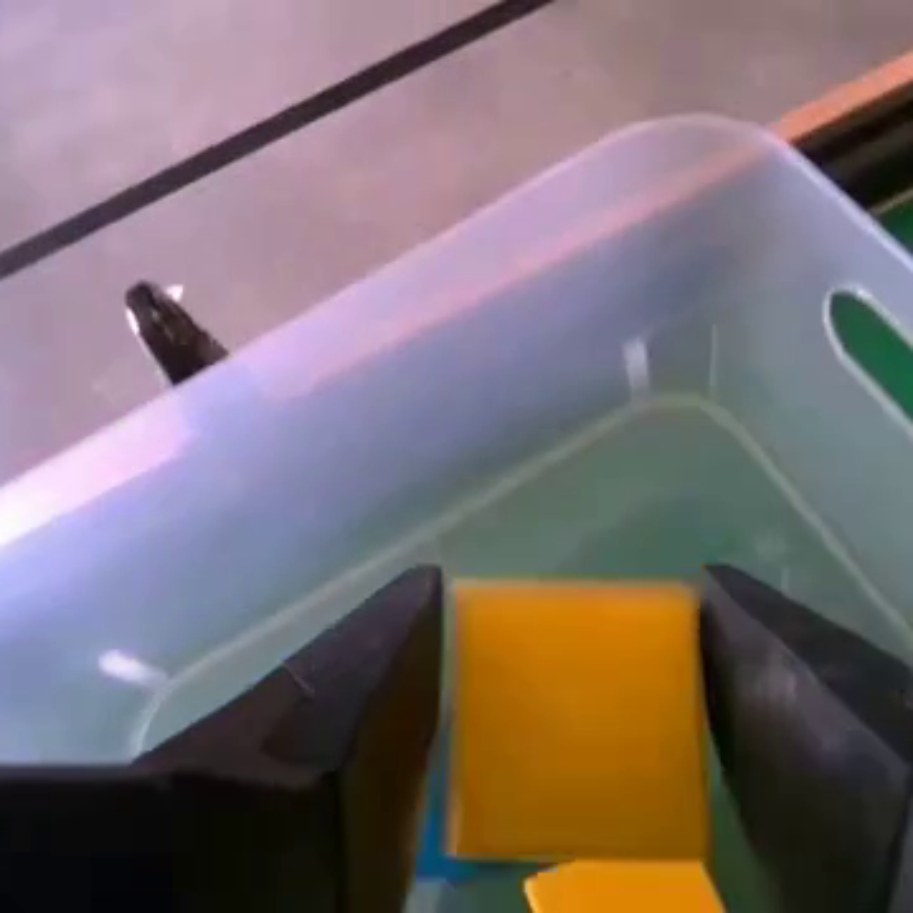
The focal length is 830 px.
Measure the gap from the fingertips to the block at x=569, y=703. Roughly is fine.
2 centimetres
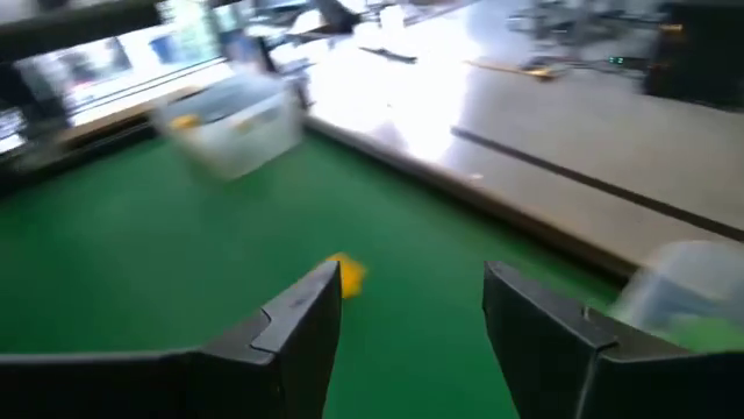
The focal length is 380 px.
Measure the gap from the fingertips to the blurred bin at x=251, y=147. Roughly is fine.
43 centimetres
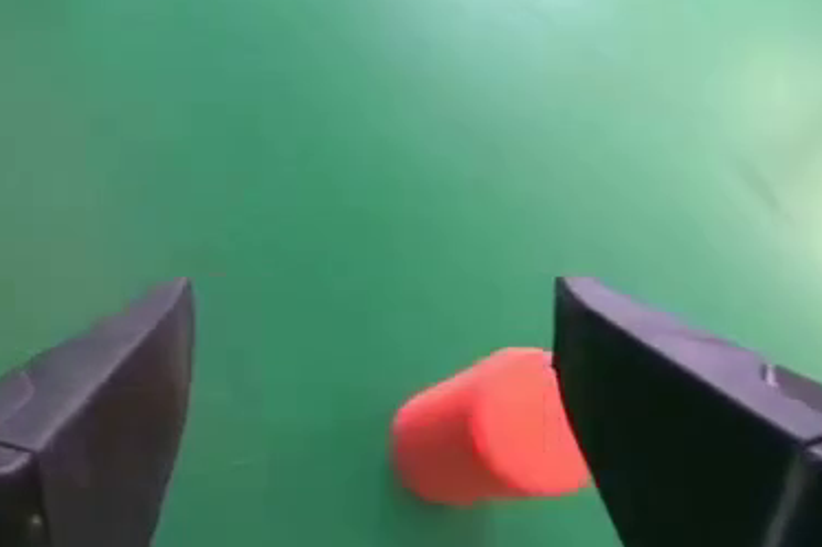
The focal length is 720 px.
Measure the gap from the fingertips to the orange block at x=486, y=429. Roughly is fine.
6 centimetres
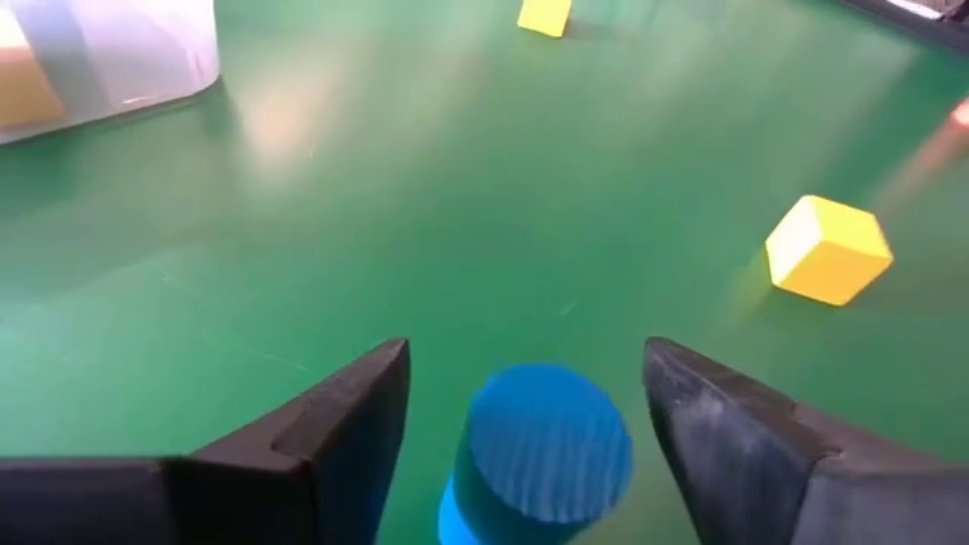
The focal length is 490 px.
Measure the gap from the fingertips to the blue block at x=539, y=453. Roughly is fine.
3 centimetres
